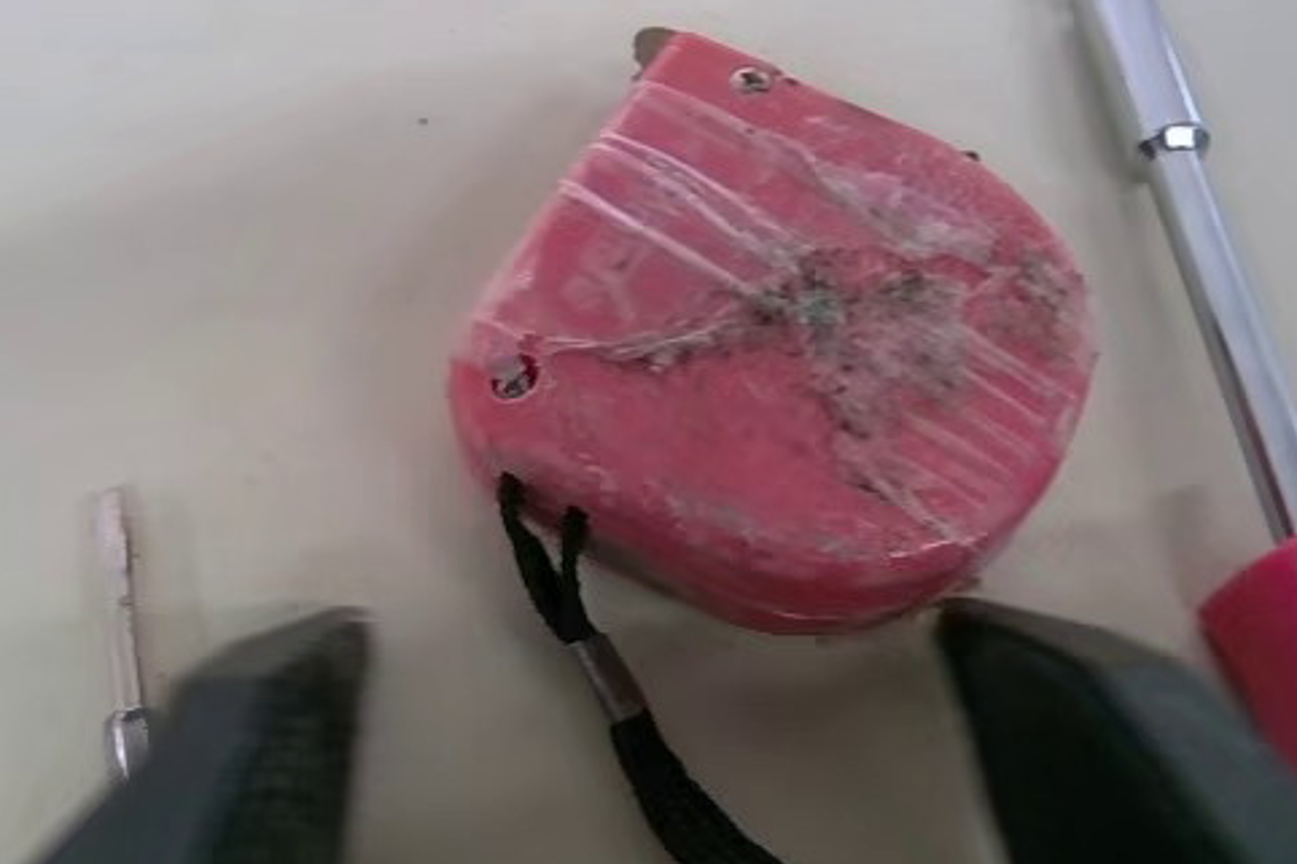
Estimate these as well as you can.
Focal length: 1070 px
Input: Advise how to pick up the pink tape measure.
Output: Grip the case firmly by its sides
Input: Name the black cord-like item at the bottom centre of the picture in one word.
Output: Strap
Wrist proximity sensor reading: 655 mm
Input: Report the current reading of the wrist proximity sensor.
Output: The wrist proximity sensor reads 655 mm.
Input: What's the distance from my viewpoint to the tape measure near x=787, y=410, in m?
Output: 0.101 m
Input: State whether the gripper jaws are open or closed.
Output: Open, holding nothing
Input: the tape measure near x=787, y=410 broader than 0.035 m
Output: Yes
